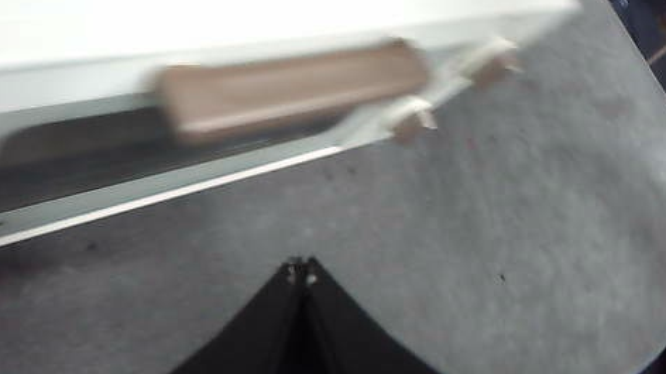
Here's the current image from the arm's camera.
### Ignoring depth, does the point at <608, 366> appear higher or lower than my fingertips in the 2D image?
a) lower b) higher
a)

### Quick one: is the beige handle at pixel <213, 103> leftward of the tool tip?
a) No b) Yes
b)

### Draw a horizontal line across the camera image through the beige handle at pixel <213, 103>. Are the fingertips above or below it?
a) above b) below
b)

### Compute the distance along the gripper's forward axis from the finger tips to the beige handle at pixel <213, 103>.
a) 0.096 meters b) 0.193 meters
a)

